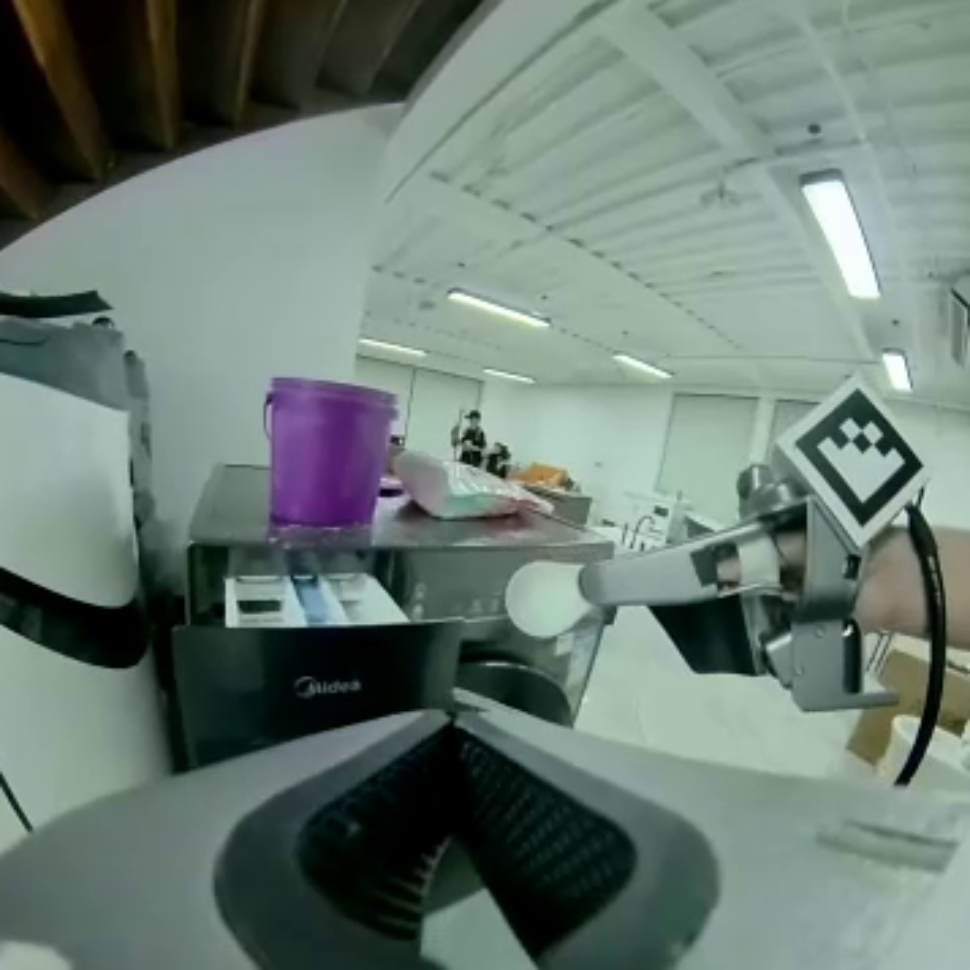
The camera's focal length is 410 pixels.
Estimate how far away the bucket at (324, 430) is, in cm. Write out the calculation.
Actual size: about 13.2 cm
Edges: (274, 449), (385, 459)
Size in pixels = sqrt((385 - 274)^2 + (459 - 449)^2) = 111 px
Depth = focal length * actual size / size in pixels = 410 * 13.2 / 111 = 48.8 cm
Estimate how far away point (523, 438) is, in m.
6.875
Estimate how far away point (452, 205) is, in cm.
247.2
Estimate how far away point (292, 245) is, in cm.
153.3
